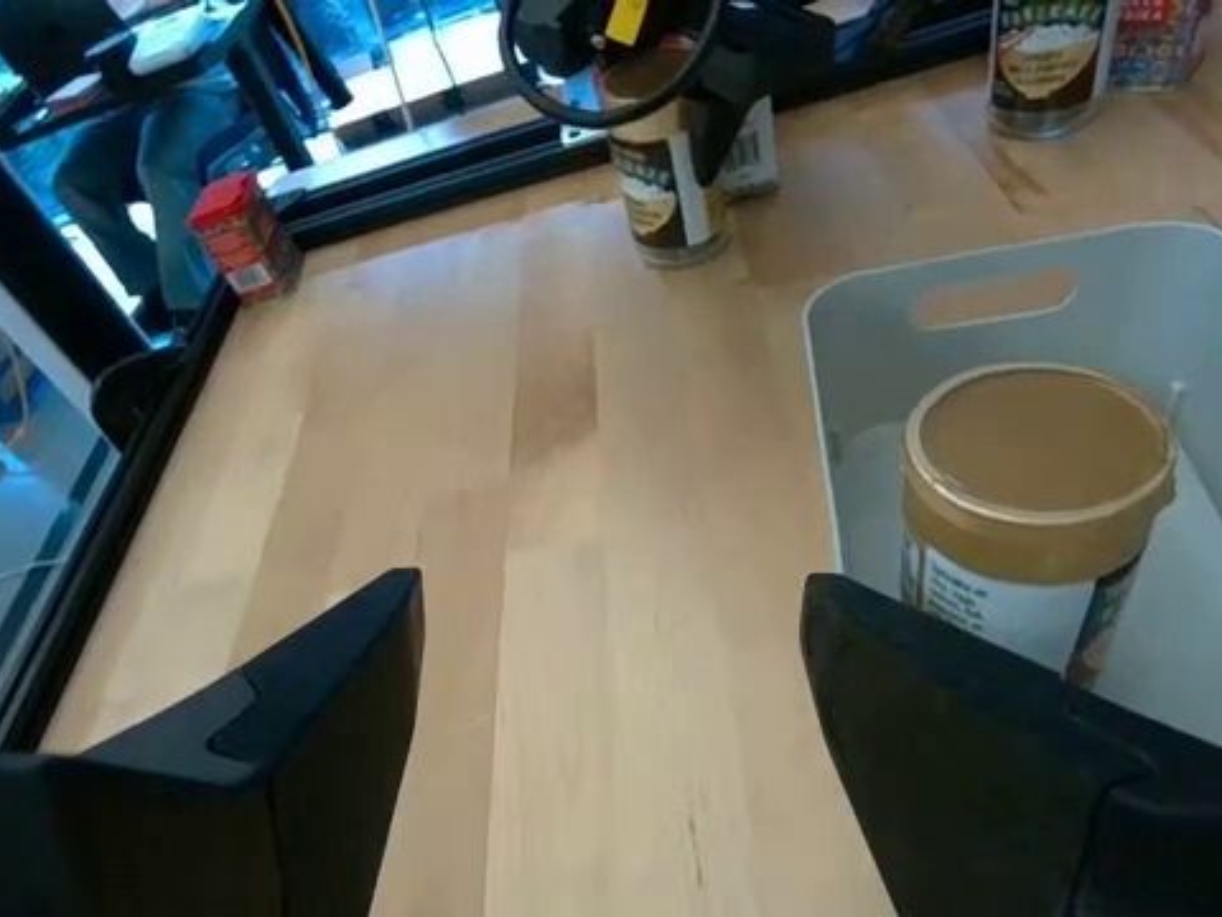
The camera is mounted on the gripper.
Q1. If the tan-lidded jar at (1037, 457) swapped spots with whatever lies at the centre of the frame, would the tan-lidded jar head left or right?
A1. Left

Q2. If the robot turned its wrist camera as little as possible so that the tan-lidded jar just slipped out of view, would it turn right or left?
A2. Left

